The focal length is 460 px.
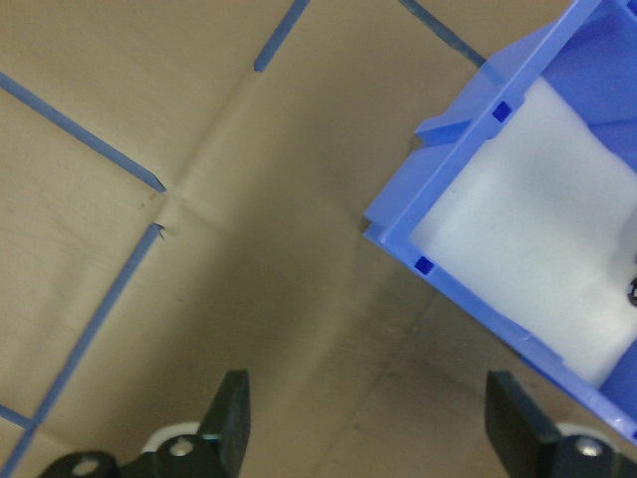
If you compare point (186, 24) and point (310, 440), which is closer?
point (186, 24)

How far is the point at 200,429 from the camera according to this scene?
11.3 centimetres

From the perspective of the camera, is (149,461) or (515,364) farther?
(515,364)

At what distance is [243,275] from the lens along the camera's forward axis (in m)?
0.391

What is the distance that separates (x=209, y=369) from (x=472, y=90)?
32.1 centimetres

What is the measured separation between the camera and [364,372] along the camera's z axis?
0.414 metres

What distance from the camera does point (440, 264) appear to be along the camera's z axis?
0.389 metres

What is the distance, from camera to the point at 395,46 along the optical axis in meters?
0.375

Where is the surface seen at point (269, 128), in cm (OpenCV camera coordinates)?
(-4.3, -9.0, 37.5)

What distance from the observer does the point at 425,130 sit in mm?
359

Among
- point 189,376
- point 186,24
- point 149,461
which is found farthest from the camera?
point 189,376

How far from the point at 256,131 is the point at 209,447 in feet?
0.987

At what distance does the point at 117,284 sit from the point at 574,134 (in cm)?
40.7

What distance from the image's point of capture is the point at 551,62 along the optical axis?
35.6 centimetres

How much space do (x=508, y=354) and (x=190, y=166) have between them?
12.92 inches

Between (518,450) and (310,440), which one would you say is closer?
(518,450)

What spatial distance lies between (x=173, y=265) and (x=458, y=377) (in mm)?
274

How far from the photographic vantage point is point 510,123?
38.9 centimetres

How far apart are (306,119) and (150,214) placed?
149mm

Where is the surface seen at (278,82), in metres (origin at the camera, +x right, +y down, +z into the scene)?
(-0.036, -0.126, 0.370)

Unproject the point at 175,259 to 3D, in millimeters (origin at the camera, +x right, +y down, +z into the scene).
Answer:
(-122, 17, 383)

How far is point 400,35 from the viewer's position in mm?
374

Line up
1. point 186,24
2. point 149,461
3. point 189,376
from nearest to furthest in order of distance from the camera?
point 149,461, point 186,24, point 189,376
